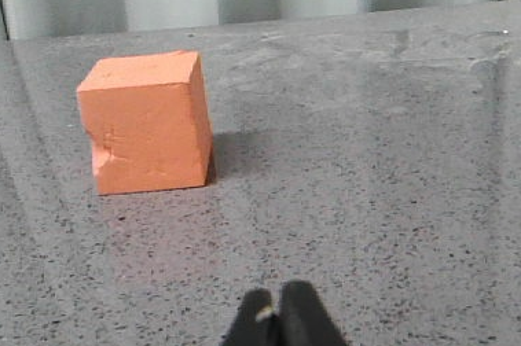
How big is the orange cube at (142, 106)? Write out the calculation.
True span ≈ 7.9 cm
Edges: (138, 56), (151, 190)
Span in pixels = √((151 − 138)² + (190 − 56)²) = 135 px
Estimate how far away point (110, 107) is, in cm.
35.3
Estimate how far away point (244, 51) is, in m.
0.622
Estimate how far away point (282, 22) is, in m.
0.716
